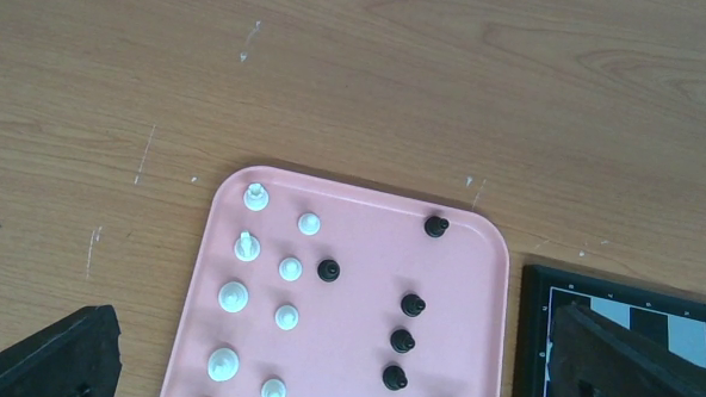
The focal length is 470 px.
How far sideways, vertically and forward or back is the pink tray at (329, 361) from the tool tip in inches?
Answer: left by 0.1, then down by 7.1, then forward by 6.2
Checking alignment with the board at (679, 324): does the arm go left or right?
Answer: right
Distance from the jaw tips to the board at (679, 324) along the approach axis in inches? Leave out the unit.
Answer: 7.6
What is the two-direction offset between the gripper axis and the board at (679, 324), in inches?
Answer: right by 10.2, then down by 7.2
